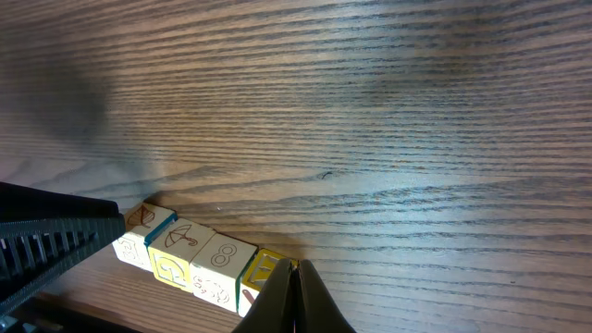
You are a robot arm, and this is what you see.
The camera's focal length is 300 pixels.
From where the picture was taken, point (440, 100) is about 12 cm away.
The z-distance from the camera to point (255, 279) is 17 cm.
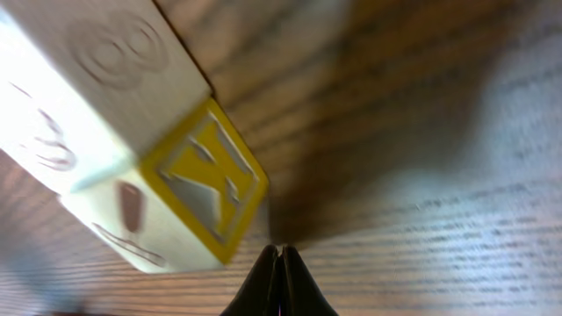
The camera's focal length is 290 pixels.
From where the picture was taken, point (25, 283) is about 24 cm away.
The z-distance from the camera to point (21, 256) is 20 cm.
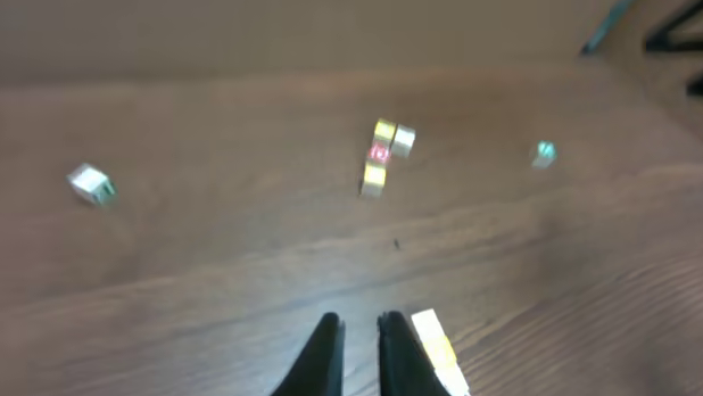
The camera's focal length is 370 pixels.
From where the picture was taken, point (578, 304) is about 50 cm away.
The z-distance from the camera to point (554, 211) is 60 cm.
